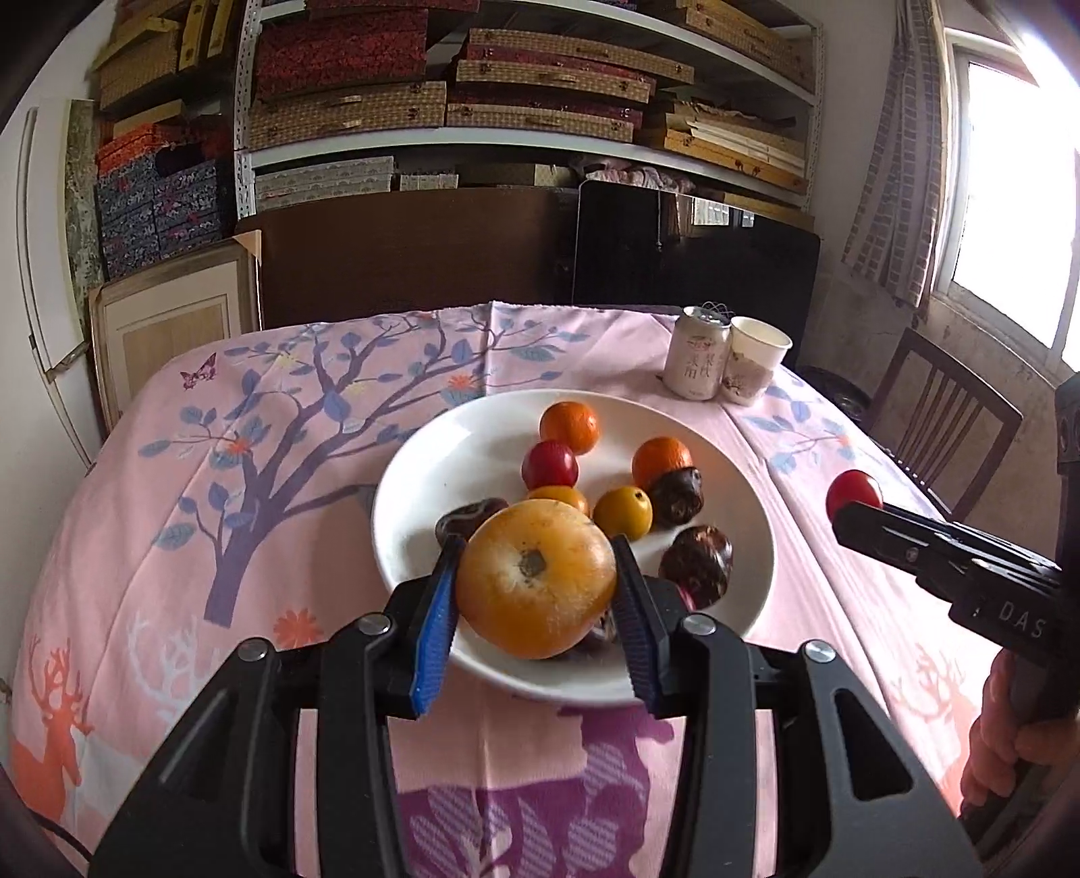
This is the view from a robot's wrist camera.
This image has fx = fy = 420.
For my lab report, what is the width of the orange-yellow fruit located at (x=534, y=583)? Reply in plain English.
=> The orange-yellow fruit located at (x=534, y=583): about 3.8 cm.
